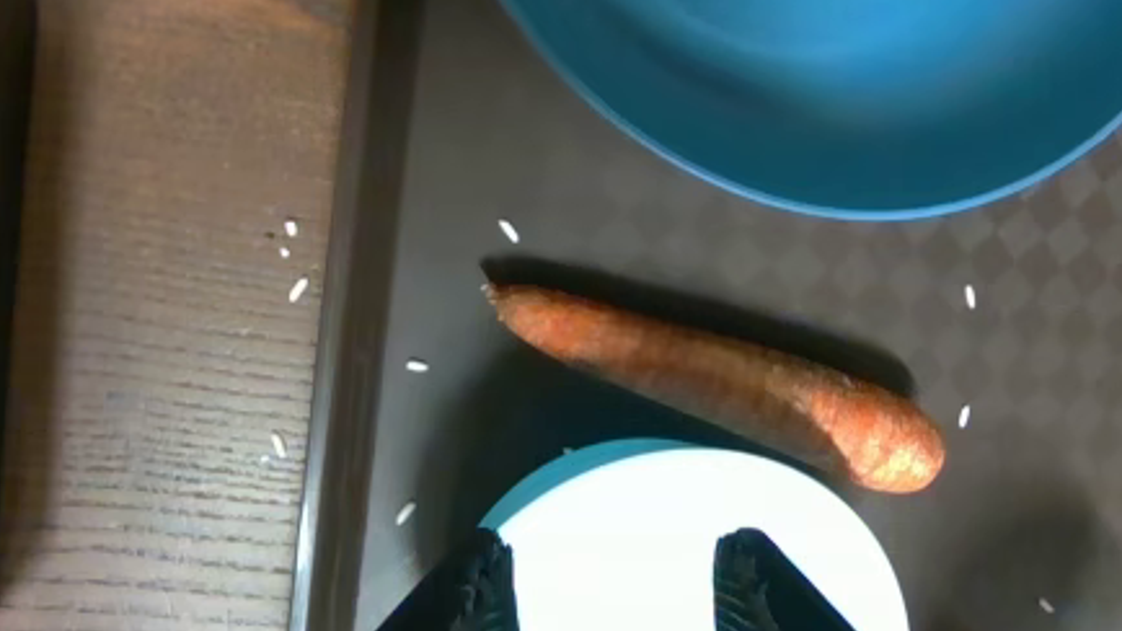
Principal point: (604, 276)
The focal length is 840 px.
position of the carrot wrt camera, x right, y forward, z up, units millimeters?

(47, 218, -33)

